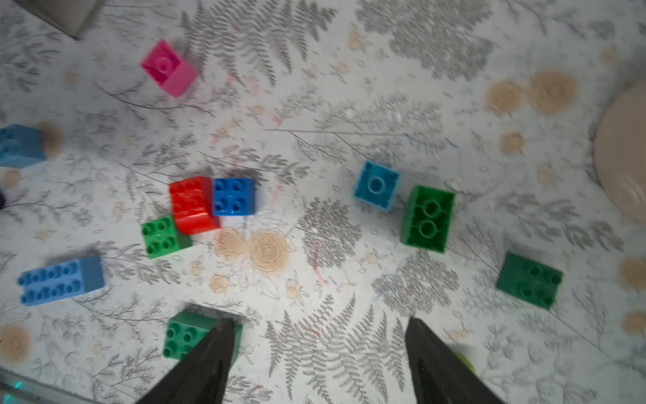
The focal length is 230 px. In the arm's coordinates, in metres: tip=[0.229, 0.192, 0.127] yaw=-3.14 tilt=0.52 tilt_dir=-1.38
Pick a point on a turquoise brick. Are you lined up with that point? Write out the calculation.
Turquoise brick: at (377, 185)
Spot straight below the gripper: (334, 266)
Offset right in the picture ≈ 0.037 m
Offset up in the picture ≈ 0.068 m
Picture right, in the arm's axes = (cos(yaw), sin(yaw)) = (cos(-3.14), sin(-3.14)) = (-1.000, -0.002)
Picture up, in the arm's axes = (-sin(yaw), cos(yaw)) = (0.002, -1.000)
Move = offset right × picture right + offset up × picture up = 0.037 × (-1.000, -0.002) + 0.068 × (0.002, -1.000) = (-0.037, -0.068) m
New position = tip + move = (0.229, 0.192) + (-0.037, -0.068) = (0.192, 0.124) m
Distance to move = √((-0.037)² + (-0.068)²) = 0.077 m
Lined up (within 0.02 m)? 0.077 ≥ 0.02, so no
